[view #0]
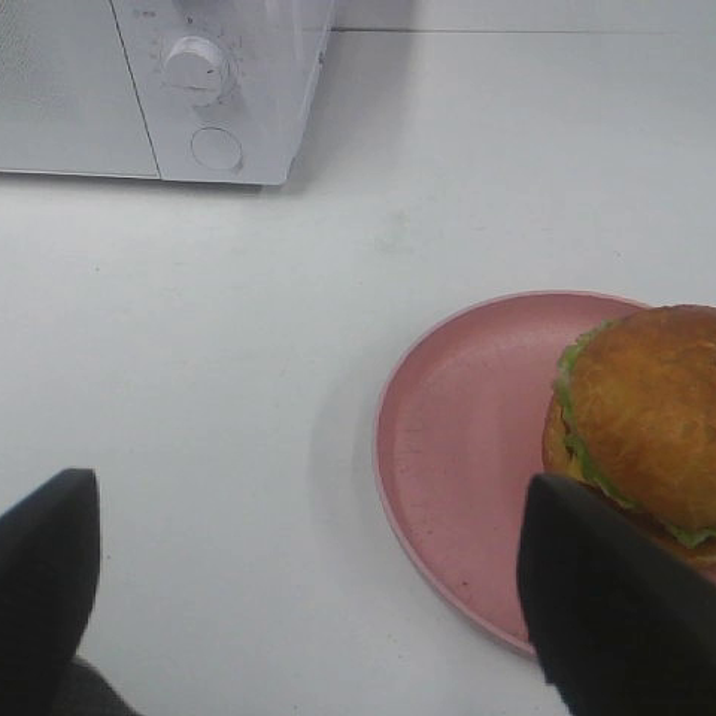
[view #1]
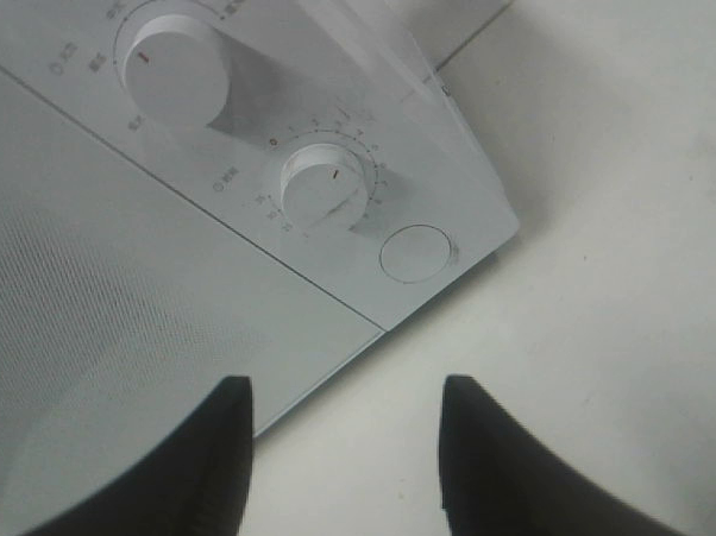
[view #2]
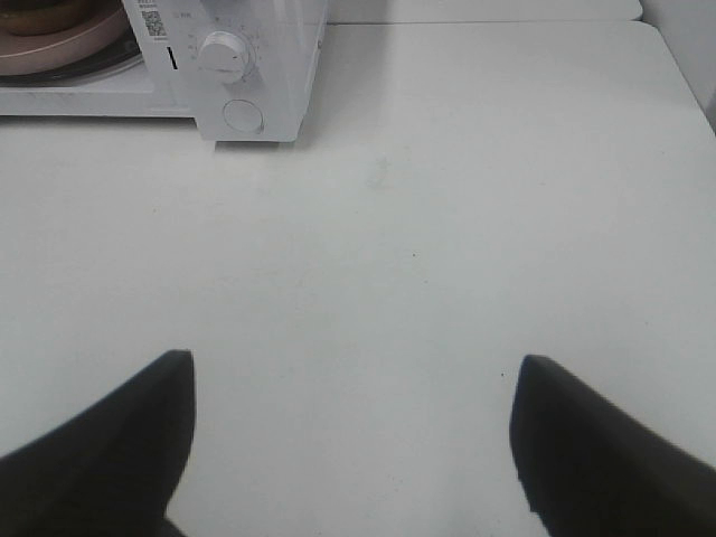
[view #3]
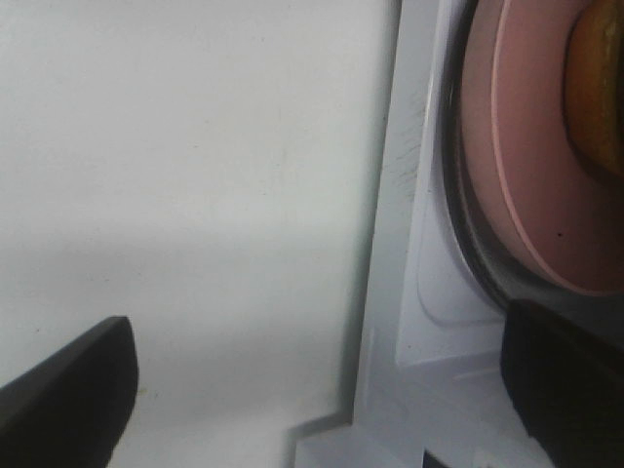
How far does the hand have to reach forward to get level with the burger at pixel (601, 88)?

15.0 cm

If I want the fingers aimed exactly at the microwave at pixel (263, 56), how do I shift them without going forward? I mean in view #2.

6.8 cm to the left, 5.5 cm up

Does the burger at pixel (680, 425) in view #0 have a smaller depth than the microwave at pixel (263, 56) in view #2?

yes

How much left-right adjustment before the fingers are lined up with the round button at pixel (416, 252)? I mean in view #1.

3.8 cm to the right

